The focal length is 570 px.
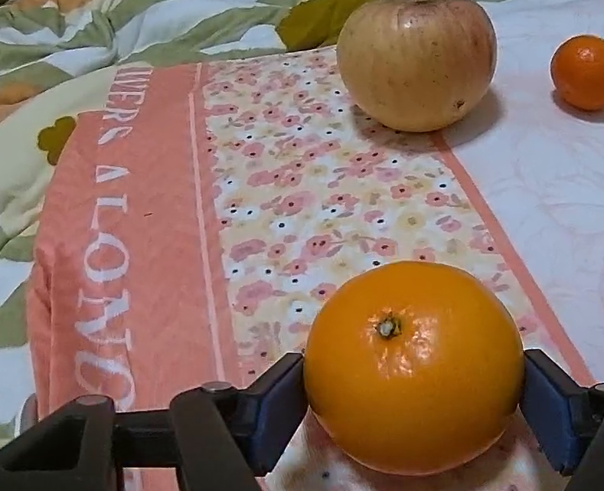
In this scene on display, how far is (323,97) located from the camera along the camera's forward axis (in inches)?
11.66

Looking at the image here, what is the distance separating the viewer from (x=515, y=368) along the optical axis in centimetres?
12.9

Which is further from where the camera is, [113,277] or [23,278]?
[23,278]

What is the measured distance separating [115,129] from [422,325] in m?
0.237

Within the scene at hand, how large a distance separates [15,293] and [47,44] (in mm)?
477

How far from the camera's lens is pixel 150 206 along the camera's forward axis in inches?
10.10

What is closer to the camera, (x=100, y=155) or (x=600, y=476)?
(x=600, y=476)

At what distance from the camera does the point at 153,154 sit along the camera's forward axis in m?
0.283

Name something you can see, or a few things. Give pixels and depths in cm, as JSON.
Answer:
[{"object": "quilt", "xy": [291, 175], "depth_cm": 25.8}]

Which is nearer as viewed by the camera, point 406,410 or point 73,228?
point 406,410

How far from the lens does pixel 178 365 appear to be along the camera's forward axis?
7.93 inches

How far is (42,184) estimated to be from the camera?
617 mm

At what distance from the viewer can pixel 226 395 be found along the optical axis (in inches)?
4.51

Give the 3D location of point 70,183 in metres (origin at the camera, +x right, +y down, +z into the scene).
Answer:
(-0.118, -0.030, 0.272)

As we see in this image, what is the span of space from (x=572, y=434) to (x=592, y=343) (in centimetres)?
8.7

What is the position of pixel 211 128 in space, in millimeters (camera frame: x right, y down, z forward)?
(-49, -61, 295)

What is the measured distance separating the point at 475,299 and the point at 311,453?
0.244 feet

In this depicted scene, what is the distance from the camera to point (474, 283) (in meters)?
0.139
